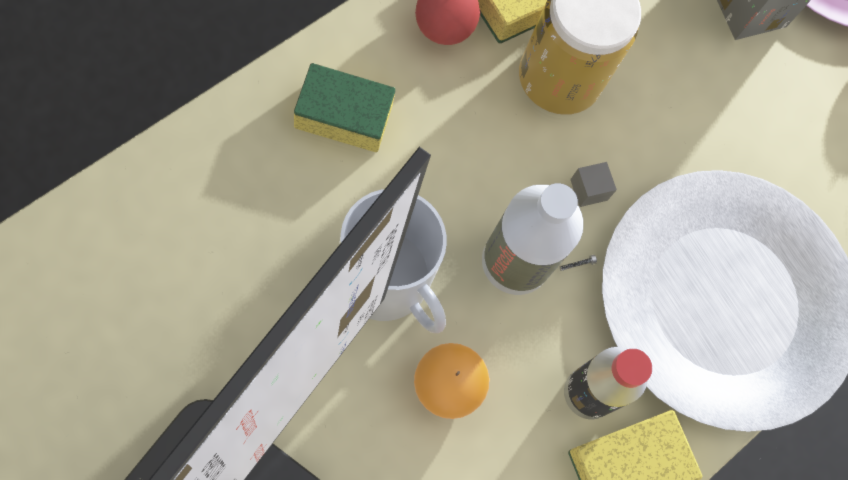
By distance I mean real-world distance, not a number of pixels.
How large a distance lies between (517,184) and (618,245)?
11.5cm

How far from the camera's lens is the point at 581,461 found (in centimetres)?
87.6

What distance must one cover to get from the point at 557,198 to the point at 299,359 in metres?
0.291

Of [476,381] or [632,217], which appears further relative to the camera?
[632,217]

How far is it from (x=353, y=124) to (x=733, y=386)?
0.433 metres

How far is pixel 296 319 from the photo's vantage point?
500 mm

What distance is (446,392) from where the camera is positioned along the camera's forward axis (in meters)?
0.851

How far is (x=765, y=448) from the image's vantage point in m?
1.781

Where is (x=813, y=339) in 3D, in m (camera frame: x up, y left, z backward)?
(-0.095, -0.373, -0.958)

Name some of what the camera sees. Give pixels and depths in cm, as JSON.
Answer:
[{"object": "plate", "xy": [730, 299], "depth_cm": 96.6}, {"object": "jar", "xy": [577, 51], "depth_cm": 89.6}]

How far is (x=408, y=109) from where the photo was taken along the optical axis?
992 mm

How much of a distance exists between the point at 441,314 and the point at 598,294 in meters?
0.192

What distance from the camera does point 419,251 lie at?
0.944 metres

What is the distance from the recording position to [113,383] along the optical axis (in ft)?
2.877

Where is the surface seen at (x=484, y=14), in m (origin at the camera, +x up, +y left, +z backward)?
(0.231, -0.062, -1.023)

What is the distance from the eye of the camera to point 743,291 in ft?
3.183

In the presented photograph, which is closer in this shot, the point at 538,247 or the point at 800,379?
the point at 538,247
